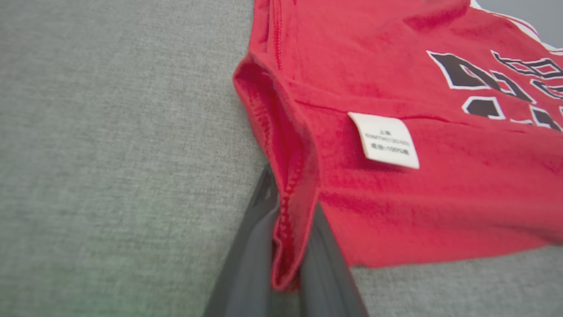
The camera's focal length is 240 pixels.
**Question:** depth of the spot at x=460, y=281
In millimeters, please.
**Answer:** 88

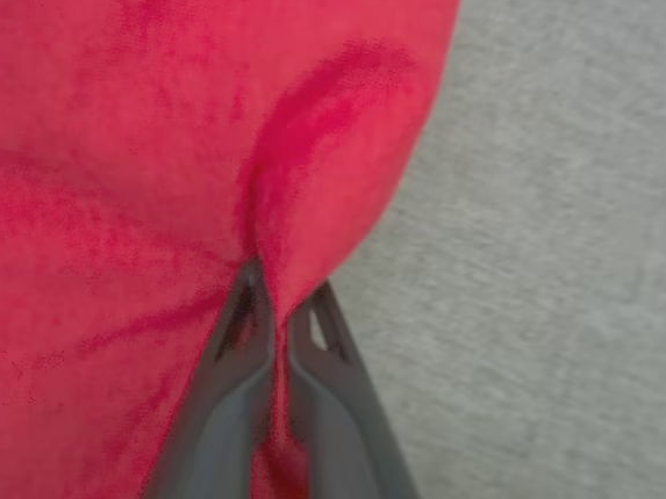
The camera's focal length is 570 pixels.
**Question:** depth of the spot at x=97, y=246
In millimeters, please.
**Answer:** 109

